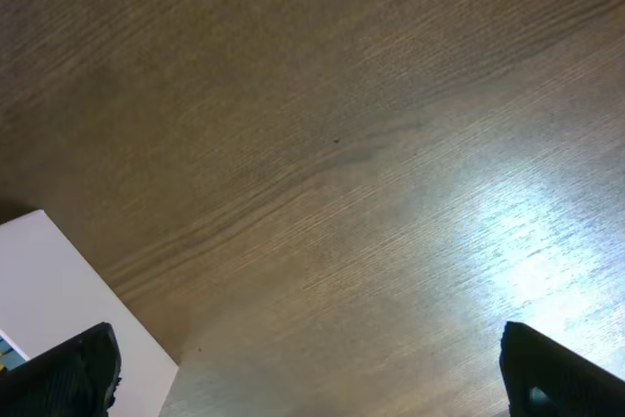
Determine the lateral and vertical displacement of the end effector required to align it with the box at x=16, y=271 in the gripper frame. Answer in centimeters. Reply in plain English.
In gripper coordinates, pointing the fingers straight at the box at x=16, y=271 calls for a shift of 20.2cm to the left and 8.0cm down.
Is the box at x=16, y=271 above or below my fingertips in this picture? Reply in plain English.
In the picture, the box at x=16, y=271 is above the fingertips.
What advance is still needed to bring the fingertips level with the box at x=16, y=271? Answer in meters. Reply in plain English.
For the fingertips to be even with the box at x=16, y=271, the arm must advance 0.148m.
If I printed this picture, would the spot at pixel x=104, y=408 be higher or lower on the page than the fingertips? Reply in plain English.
The spot at pixel x=104, y=408 is lower in the picture.
